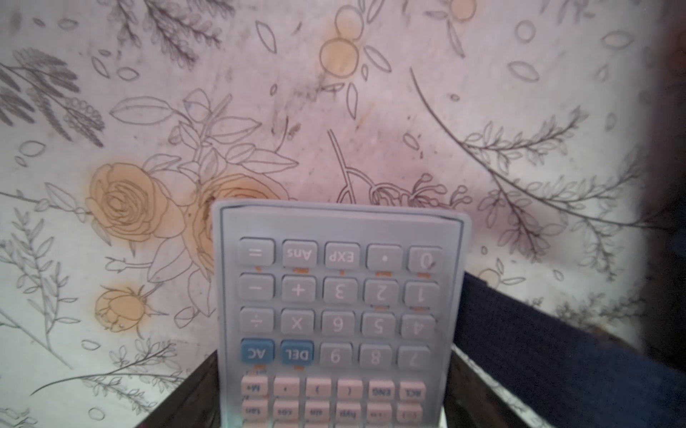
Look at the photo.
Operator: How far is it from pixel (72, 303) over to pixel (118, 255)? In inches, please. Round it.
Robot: 1
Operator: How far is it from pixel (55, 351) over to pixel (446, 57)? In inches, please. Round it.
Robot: 7
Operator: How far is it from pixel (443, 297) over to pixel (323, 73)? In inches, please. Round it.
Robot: 3
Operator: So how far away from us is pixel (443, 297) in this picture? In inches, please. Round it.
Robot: 3
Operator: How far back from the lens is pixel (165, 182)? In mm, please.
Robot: 84
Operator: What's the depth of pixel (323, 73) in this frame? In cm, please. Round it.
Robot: 8
